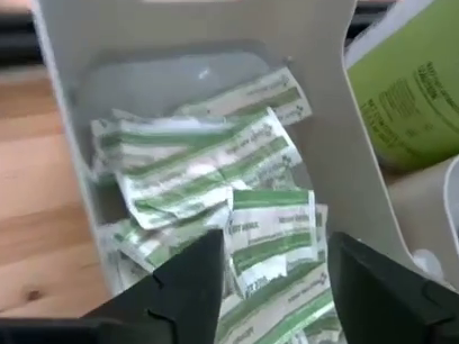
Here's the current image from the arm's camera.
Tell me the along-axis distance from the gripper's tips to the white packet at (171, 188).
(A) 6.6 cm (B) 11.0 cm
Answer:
(A) 6.6 cm
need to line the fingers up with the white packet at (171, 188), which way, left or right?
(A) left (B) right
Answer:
(A) left
